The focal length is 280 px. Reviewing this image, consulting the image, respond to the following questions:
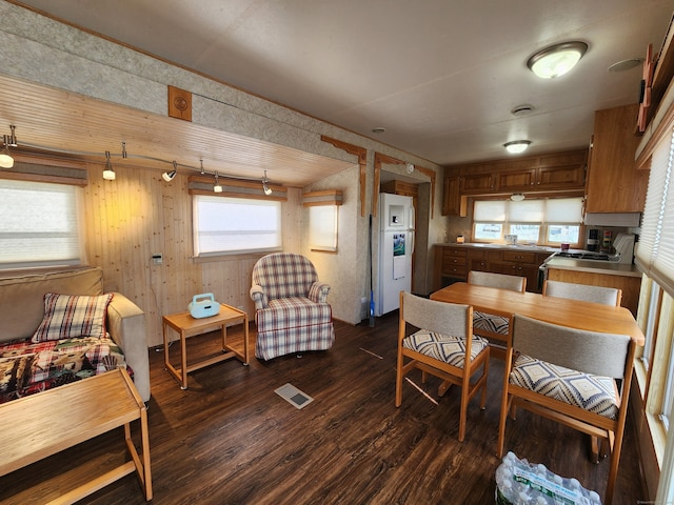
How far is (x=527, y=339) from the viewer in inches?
60.5

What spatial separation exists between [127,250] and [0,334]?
3.59ft

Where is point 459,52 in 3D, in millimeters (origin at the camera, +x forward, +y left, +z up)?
(1783, -778, 1273)

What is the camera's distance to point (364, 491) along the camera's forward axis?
1.50 m

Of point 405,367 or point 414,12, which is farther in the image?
point 405,367

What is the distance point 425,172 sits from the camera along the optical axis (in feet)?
15.8

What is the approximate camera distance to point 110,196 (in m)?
2.78

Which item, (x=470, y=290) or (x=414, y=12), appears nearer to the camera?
(x=414, y=12)

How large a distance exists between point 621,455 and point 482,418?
76 cm

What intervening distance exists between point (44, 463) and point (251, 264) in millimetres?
2535

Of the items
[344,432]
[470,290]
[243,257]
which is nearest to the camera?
[344,432]

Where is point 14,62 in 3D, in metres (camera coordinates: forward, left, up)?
(1.43, 1.64, 0.96)

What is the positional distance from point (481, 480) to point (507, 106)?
2.93 metres

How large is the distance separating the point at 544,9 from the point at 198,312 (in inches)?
125

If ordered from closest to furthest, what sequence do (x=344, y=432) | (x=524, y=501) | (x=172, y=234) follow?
1. (x=524, y=501)
2. (x=344, y=432)
3. (x=172, y=234)

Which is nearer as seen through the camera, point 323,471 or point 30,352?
point 323,471

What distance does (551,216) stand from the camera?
4.85m

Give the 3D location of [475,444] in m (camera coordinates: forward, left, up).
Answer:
(1.82, -0.90, -1.24)

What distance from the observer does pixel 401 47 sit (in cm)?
175

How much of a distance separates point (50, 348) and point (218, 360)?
1.21m

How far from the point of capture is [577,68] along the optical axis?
1.97 meters

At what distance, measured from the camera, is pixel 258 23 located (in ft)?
5.12

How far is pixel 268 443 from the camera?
5.96 ft
